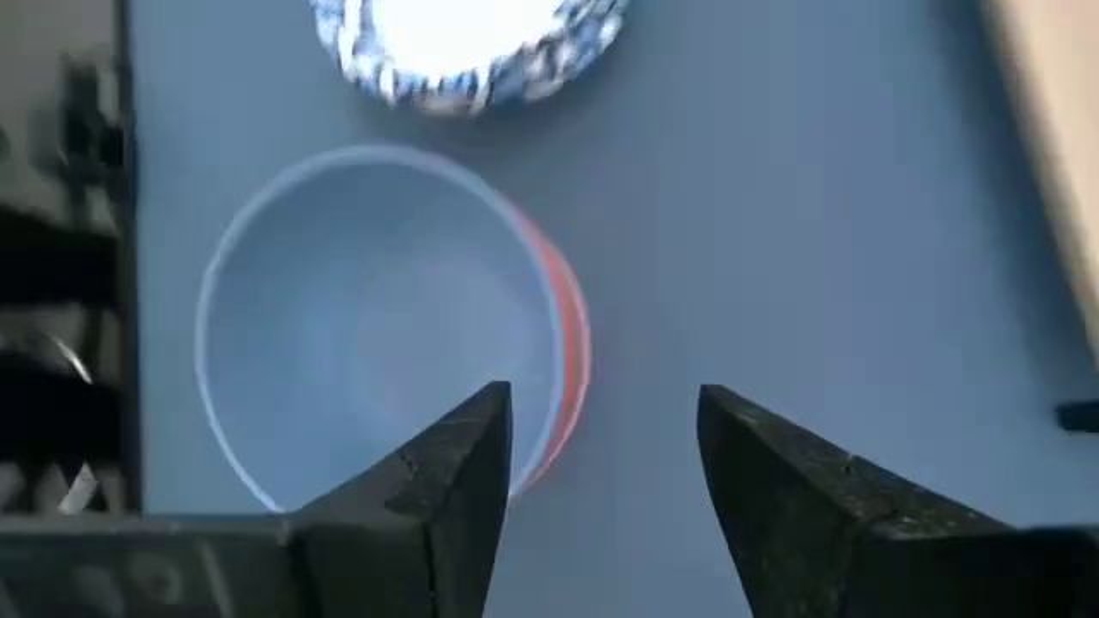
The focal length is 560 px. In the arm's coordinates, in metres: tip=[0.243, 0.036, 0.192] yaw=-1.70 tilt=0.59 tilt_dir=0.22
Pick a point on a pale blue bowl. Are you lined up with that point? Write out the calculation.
Pale blue bowl: pixel (380, 327)
Going straight down, the gripper lands at: (651, 413)
Offset right in the image ~ -0.140 m
Offset up in the image ~ 0.046 m
Image right, in the arm's axes = (cos(yaw), sin(yaw)) = (cos(-1.70), sin(-1.70)) = (-0.129, -0.992)
Image up, in the arm's axes = (-sin(yaw), cos(yaw)) = (0.992, -0.129)
Move = offset right * image right + offset up * image up = -0.140 * (-0.129, -0.992) + 0.046 * (0.992, -0.129) = (0.064, 0.133) m
Goal = tip + move = (0.243, 0.036) + (0.064, 0.133) = (0.307, 0.169) m
Length of the move = sqrt(0.064**2 + 0.133**2) = 0.148 m
Lined up (within 0.02 m)? 0.148 >= 0.02, so no
